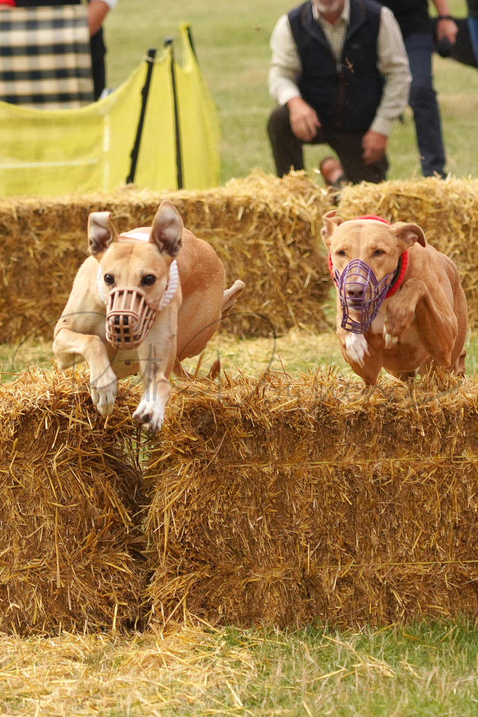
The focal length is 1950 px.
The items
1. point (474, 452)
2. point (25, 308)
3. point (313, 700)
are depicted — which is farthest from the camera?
point (25, 308)

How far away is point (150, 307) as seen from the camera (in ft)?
19.4

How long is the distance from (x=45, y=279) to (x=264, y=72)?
24.6m

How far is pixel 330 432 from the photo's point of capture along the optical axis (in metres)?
6.42

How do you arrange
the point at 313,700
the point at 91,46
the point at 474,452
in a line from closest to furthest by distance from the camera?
the point at 313,700
the point at 474,452
the point at 91,46

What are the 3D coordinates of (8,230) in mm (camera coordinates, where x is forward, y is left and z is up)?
(12479, 1482, 819)

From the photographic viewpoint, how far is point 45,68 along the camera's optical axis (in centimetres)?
1476

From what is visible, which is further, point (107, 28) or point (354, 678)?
point (107, 28)

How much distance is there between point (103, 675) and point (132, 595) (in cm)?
91

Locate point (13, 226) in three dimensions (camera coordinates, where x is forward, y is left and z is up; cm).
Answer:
(1246, 145, 84)

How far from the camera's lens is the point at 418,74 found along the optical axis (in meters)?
16.0

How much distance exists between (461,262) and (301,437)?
6.31 meters

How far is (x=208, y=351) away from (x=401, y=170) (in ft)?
32.2

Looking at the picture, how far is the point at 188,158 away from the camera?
16.8 metres

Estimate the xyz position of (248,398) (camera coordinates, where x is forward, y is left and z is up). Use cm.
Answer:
(637, -3, -13)

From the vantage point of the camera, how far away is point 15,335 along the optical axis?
1288cm

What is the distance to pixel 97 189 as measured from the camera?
14.6 meters

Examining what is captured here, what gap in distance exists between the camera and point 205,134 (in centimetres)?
1808

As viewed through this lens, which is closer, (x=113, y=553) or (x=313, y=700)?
(x=313, y=700)

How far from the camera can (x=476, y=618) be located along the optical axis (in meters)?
6.53

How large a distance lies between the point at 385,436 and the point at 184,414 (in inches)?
26.3

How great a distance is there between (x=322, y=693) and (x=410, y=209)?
7082 millimetres

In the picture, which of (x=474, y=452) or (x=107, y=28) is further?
(x=107, y=28)
